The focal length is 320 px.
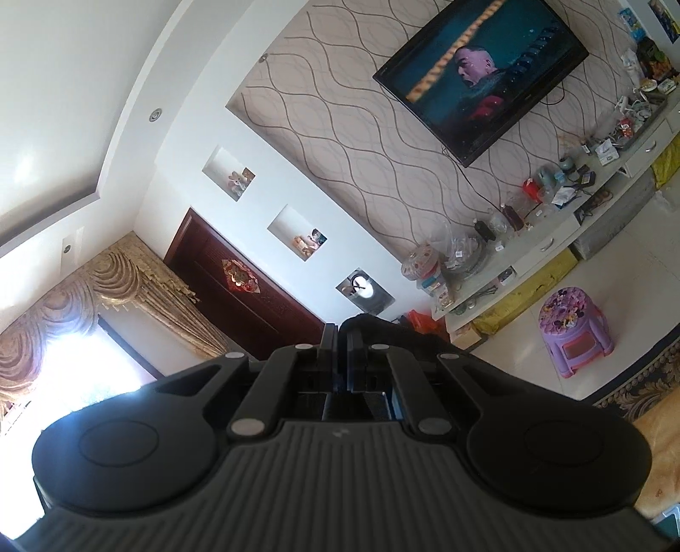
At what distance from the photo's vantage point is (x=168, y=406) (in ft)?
0.192

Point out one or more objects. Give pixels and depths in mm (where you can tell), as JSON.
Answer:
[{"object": "dark wooden door", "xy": [247, 297], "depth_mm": 2540}, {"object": "curtained window", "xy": [64, 340]}, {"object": "purple plastic stool", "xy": [574, 331], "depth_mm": 968}, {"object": "dark bunched cloth", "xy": [383, 331]}]

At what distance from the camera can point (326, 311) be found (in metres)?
2.266

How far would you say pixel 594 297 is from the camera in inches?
48.22

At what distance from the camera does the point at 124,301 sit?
6.977 feet

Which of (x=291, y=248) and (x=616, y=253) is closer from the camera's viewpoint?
(x=616, y=253)

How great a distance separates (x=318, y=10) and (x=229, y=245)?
1.755 meters

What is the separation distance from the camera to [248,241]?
2202 millimetres

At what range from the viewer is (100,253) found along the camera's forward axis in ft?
7.123

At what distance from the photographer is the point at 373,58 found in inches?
56.80

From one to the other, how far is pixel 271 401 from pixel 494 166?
1800mm

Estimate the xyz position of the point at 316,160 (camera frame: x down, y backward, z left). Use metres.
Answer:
(-0.641, -1.817, 0.159)

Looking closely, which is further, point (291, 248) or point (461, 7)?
point (291, 248)

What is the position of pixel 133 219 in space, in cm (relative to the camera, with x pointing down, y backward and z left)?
(-43.2, -236.0, 185.1)

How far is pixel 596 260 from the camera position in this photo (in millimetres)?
1335

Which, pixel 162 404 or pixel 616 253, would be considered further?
pixel 616 253

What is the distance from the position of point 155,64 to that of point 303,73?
0.852 m

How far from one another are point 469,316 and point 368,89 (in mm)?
1374
